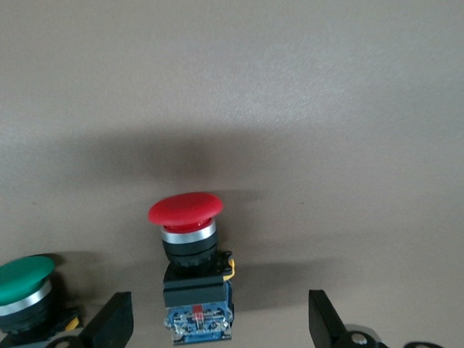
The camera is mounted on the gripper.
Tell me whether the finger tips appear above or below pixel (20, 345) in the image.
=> above
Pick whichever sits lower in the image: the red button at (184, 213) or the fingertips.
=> the fingertips
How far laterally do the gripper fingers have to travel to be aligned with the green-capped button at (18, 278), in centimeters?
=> left: 11.2 cm
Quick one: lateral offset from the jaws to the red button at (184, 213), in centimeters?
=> left: 1.8 cm
